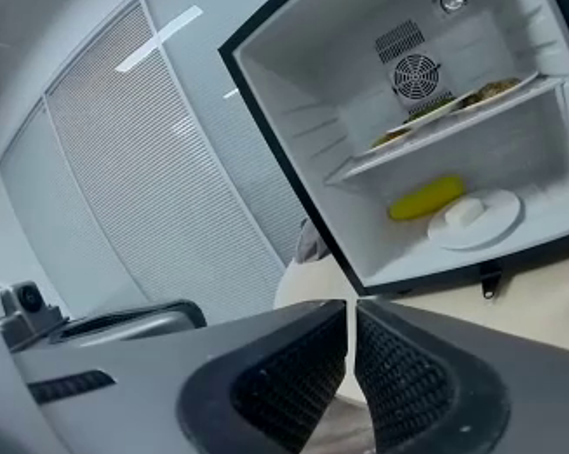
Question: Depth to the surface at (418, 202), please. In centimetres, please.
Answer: Approximately 46.9 cm.

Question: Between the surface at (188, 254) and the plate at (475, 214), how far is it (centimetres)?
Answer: Approximately 166.5 cm.

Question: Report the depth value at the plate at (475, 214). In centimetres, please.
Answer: Approximately 33.8 cm.

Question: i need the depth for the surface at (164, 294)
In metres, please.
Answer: Approximately 1.898 m.

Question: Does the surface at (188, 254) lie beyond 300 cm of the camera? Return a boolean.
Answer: False

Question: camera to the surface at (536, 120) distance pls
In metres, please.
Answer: Approximately 0.288 m.

